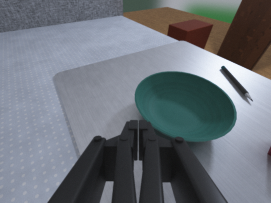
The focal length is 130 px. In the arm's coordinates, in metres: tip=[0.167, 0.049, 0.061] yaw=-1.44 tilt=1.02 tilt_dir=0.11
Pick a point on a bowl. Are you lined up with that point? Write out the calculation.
Bowl: pixel (185, 106)
Where the gripper would land, going straight down: (136, 168)
Gap right in the picture ≈ 0.085 m
Gap up in the picture ≈ 0.105 m
Picture right, in the arm's axes = (cos(yaw), sin(yaw)) = (cos(-1.44), sin(-1.44)) = (0.130, -0.991)
Picture up, in the arm's axes = (-sin(yaw), cos(yaw)) = (0.991, 0.130)
Move = gap right × picture right + gap up × picture up = 0.085 × (0.130, -0.991) + 0.105 × (0.991, 0.130) = (0.115, -0.071) m
Goal = tip + move = (0.167, 0.049) + (0.115, -0.071) = (0.282, -0.022) m
Length of the move = √(0.115² + (-0.071)²) = 0.135 m
Lined up (within 0.02 m)? 0.135 ≥ 0.02, so no
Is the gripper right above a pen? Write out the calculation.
Pen: pixel (236, 82)
Where the gripper would land, going straight down: (136, 168)
Gap right in the picture ≈ 0.210 m
Gap up in the picture ≈ 0.176 m
Picture right, in the arm's axes = (cos(yaw), sin(yaw)) = (cos(-1.44), sin(-1.44)) = (0.130, -0.991)
Picture up, in the arm's axes = (-sin(yaw), cos(yaw)) = (0.991, 0.130)
Move = gap right × picture right + gap up × picture up = 0.210 × (0.130, -0.991) + 0.176 × (0.991, 0.130) = (0.202, -0.185) m
Goal = tip + move = (0.167, 0.049) + (0.202, -0.185) = (0.369, -0.136) m
Length of the move = √(0.202² + (-0.185)²) = 0.274 m
Lined up (within 0.02 m)? 0.274 ≥ 0.02, so no
